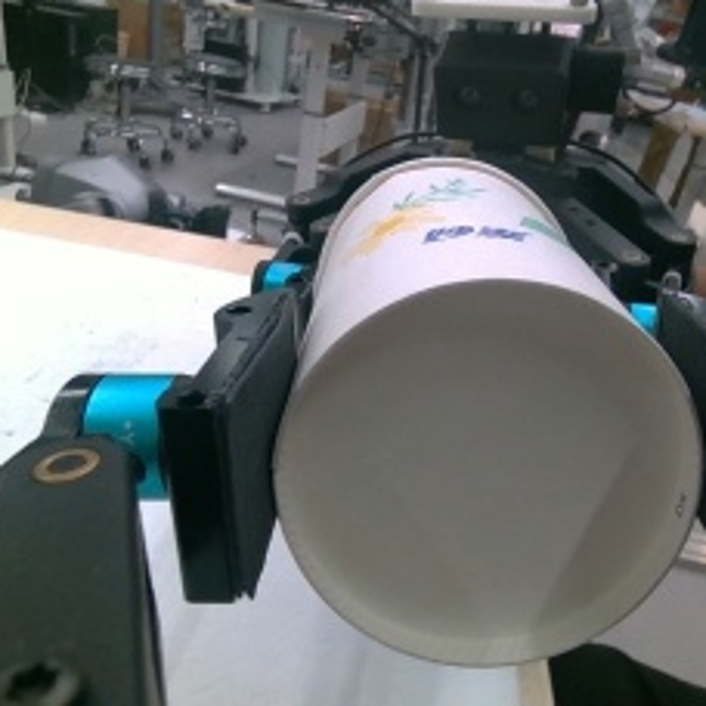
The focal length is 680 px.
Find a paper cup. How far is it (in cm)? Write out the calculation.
Position in the image: (490, 459)
Opposite edges: (297, 561), (616, 301)
Span in the image = √((616 - 297)² + (561 - 301)²) = 412 px
Real span ≈ 5.1 cm
Distance = focal length · real span / span in the image = 680 · 5.1 / 412 = 8.4 cm
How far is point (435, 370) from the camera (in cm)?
7.9
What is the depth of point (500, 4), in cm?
18.9
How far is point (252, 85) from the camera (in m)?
4.325
